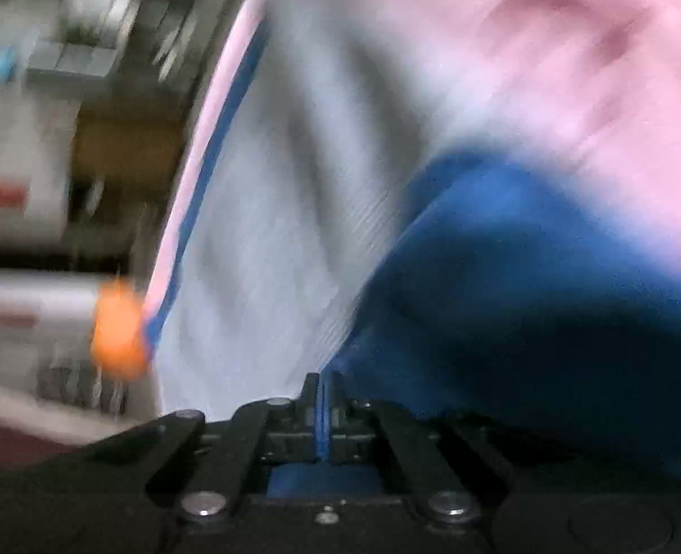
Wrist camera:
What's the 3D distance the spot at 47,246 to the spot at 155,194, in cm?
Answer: 196.5 cm
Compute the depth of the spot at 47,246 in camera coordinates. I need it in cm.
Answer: 322.5 cm
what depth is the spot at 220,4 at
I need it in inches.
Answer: 67.9 in
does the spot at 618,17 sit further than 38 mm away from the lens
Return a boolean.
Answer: true
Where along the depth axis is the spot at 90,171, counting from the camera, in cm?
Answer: 190.7 cm
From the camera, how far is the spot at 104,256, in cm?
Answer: 359.2 cm
